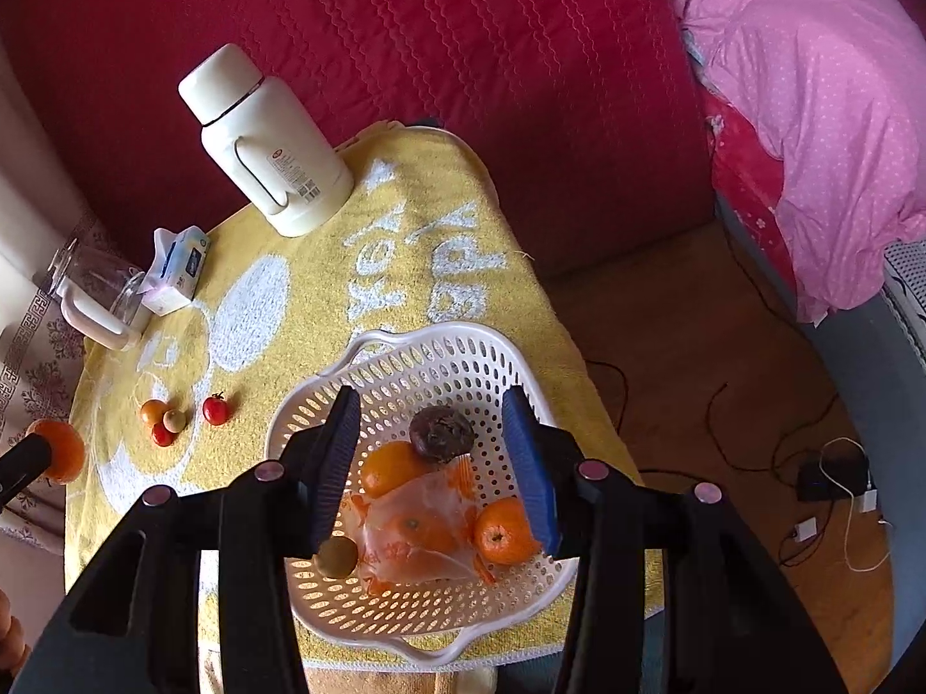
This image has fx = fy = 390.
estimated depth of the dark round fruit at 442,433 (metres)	0.225
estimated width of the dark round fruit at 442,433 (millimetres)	37
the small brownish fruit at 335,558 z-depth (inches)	7.4
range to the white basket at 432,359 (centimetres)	23.5
